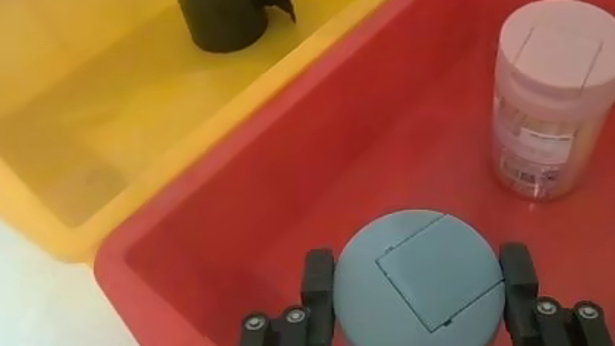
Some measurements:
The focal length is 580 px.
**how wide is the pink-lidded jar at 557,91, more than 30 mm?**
Yes

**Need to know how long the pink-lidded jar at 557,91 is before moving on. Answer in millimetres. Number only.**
88

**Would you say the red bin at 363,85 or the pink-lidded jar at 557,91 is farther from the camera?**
red bin

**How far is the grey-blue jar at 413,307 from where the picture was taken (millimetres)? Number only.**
157

